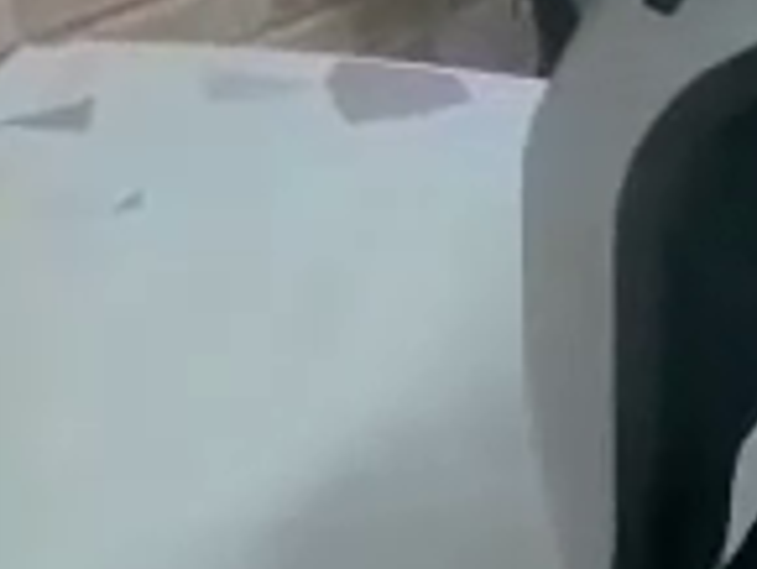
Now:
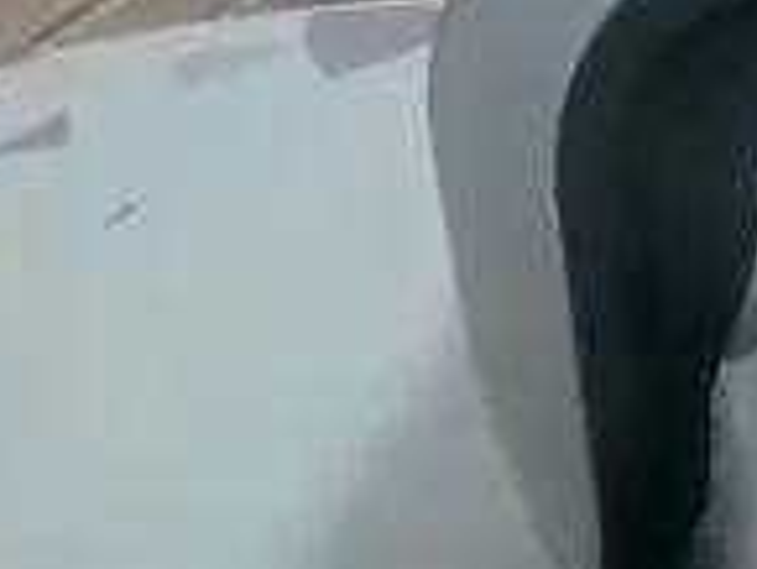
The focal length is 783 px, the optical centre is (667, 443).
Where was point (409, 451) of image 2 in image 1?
[371, 463]
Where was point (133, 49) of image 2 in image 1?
[163, 56]
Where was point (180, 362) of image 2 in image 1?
[167, 348]
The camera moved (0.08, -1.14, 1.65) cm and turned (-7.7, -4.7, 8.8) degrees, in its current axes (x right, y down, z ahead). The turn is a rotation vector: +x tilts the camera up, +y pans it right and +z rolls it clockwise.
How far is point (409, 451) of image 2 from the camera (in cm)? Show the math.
In image 1: (371, 463)
Lens distortion: too large to triangulate
Depth by eye ≈ 16.1 cm
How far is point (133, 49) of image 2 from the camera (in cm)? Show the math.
In image 1: (163, 56)
Lens distortion: too large to triangulate
Depth by eye ≈ 37.1 cm
